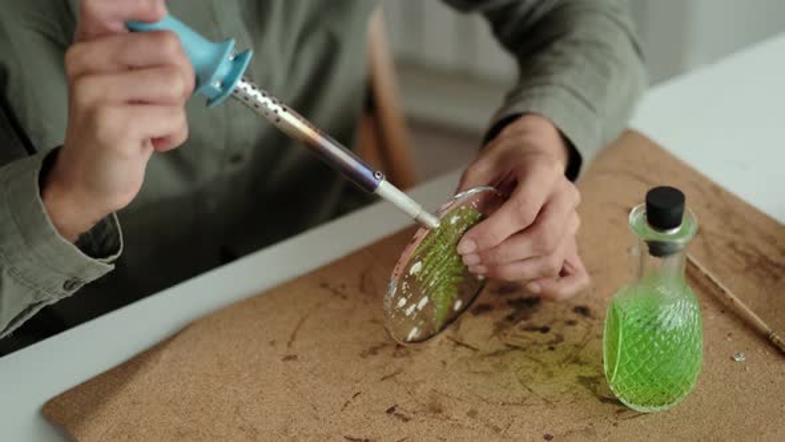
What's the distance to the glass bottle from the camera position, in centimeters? 76.1
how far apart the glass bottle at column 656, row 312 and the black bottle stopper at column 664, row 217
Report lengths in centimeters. 6.6
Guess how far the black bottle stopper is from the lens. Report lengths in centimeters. 72.2
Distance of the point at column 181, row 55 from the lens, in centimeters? 71.3
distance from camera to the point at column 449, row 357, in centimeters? 83.2
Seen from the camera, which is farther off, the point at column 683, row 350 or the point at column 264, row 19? point at column 264, row 19
